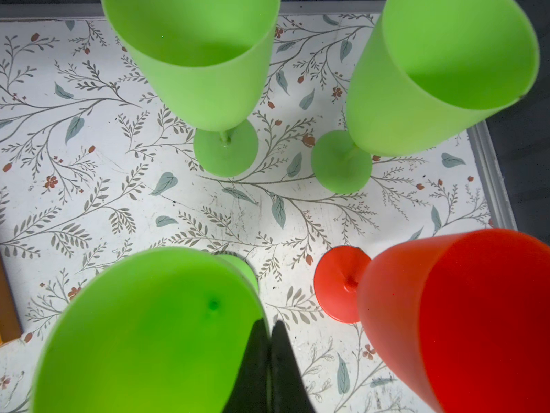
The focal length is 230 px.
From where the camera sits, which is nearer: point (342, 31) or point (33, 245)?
point (33, 245)

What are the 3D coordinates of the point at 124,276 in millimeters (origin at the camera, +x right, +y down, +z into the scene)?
(-61, 26, 93)

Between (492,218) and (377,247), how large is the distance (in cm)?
16.7

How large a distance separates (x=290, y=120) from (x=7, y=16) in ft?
1.22

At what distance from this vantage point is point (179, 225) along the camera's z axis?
25.0 centimetres

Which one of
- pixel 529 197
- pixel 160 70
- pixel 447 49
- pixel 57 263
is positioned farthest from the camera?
pixel 529 197

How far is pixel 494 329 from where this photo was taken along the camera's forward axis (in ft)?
0.44

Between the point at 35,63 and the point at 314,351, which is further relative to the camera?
the point at 35,63

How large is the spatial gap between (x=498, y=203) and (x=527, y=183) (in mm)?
51

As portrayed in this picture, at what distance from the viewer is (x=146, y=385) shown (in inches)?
4.35

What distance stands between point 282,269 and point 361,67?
7.37 inches

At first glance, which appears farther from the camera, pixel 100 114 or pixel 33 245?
pixel 100 114

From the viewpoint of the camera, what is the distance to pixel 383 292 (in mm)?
120

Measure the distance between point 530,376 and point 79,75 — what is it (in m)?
0.44

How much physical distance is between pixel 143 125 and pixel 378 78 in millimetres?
252

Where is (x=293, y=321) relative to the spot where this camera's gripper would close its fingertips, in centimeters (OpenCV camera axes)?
(1.9, 6.3, 14.9)

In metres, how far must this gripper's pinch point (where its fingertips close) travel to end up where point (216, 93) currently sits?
0.11

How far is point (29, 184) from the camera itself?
24.1 centimetres

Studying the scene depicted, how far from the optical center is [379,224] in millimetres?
273

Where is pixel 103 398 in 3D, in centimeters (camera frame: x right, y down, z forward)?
(-7.0, 7.3, 9.4)

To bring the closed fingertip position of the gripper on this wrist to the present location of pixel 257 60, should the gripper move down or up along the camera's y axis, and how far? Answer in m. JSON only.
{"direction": "up", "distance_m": 0.119}

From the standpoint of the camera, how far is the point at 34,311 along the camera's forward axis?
222mm

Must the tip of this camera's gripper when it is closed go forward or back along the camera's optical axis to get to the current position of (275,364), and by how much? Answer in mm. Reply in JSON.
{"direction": "back", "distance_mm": 25}

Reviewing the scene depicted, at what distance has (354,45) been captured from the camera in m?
0.31

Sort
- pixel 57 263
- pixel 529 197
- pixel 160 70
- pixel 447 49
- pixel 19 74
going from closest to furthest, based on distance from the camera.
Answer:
pixel 160 70, pixel 447 49, pixel 57 263, pixel 19 74, pixel 529 197

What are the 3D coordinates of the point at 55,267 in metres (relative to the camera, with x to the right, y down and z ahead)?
(-0.222, 0.057, 0.230)

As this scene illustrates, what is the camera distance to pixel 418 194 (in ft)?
0.94
